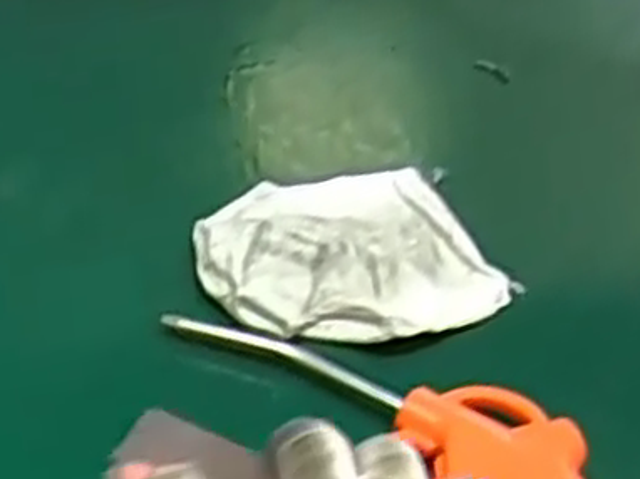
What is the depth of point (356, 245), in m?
0.475
